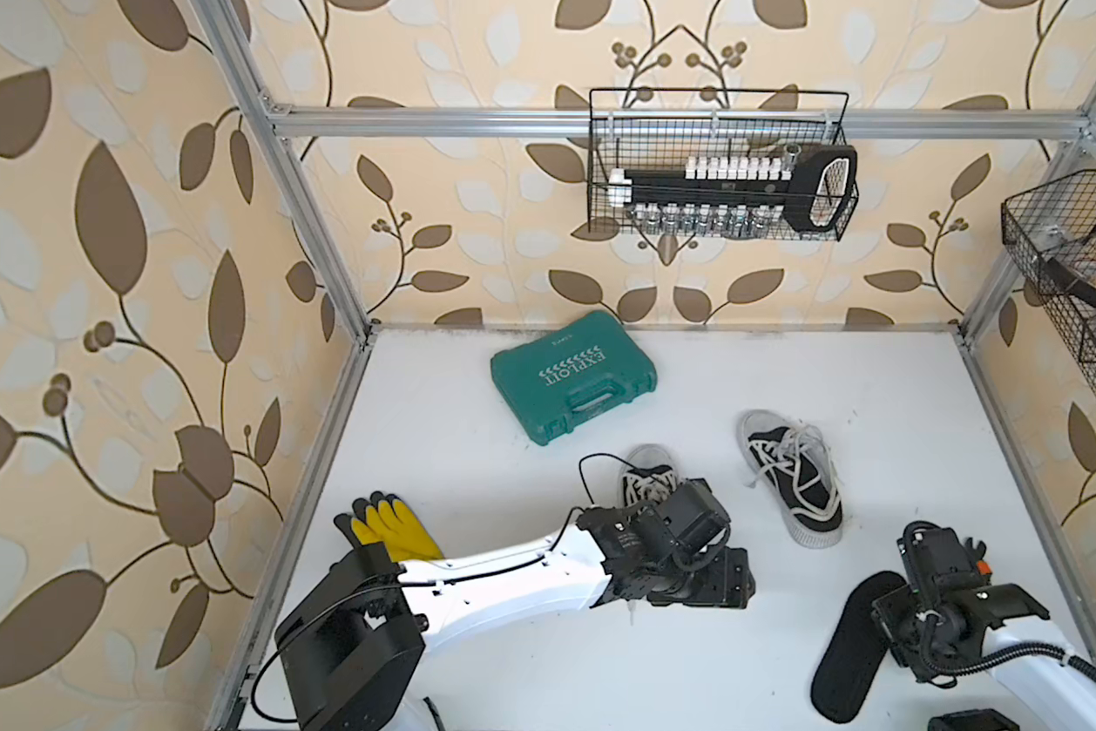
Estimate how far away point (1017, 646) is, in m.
0.561
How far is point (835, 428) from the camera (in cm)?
109.2
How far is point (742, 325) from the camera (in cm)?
124.5
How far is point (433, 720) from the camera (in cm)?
66.6
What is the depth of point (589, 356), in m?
1.113
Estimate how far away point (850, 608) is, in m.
0.872
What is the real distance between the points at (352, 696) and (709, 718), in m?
0.511
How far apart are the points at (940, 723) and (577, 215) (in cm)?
73.4
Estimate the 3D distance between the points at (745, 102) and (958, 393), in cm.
63.7
